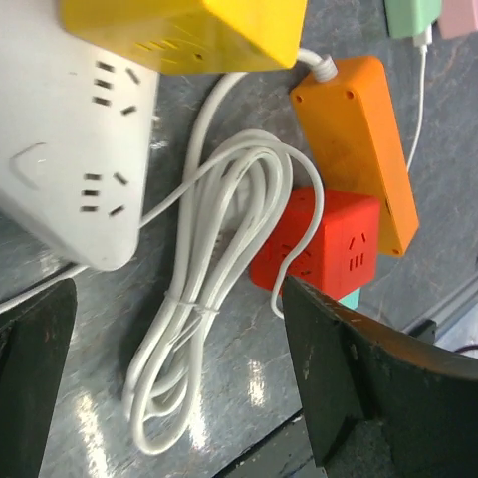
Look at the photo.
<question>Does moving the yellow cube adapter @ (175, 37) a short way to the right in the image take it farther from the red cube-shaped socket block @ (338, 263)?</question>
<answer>no</answer>
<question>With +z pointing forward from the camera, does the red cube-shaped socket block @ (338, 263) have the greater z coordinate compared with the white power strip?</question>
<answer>yes</answer>
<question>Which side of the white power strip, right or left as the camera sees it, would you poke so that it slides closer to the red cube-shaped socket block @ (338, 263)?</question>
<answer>left</answer>
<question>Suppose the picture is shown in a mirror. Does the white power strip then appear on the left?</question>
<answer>no</answer>
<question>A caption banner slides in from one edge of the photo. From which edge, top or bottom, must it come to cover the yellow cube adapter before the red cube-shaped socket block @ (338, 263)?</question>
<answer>top</answer>
